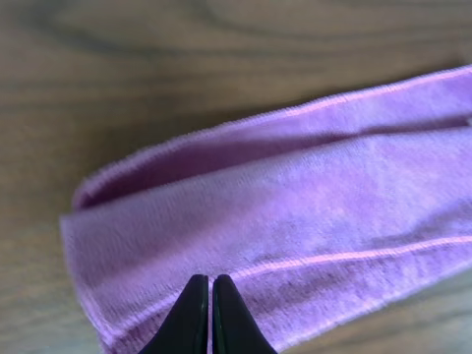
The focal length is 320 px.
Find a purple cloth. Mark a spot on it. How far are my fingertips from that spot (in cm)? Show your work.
Where the fingertips would meet: pixel (205, 290), depth ≈ 9.5 cm
Purple cloth: pixel (338, 198), depth ≈ 18.0 cm
Forward = object depth - fingertip depth = 18.0 - 9.5 = 8.5 cm
Right of the fingertips ≈ 7.4 cm
Down from the fingertips ≈ -2.2 cm
Total distance = √(forward² + right² + down²) = √(8.5² + 7.4² + (-2.2)²) = 11.5 cm
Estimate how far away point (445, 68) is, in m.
0.235
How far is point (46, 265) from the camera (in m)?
0.153
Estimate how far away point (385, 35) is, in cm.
22.7
